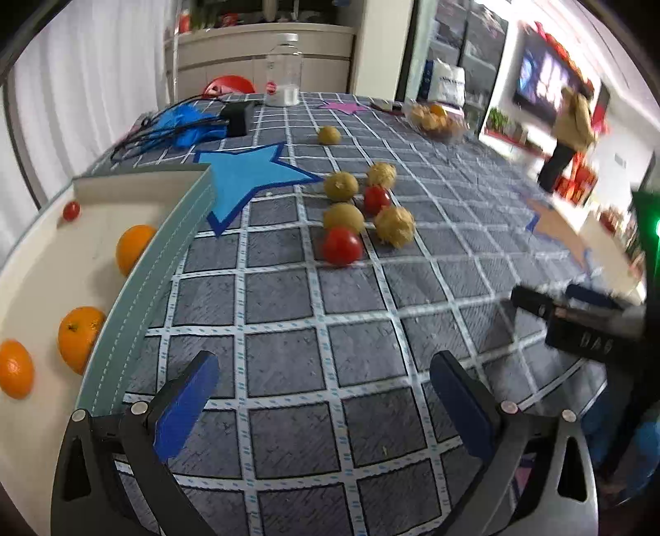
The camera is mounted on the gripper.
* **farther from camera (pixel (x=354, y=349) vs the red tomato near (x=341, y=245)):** the red tomato near (x=341, y=245)
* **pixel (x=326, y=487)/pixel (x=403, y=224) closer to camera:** pixel (x=326, y=487)
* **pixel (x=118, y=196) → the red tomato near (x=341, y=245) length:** 0.224 meters
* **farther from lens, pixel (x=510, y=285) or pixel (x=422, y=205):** pixel (x=422, y=205)
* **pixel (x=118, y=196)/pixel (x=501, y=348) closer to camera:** pixel (x=501, y=348)
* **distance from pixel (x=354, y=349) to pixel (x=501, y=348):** 0.098 meters
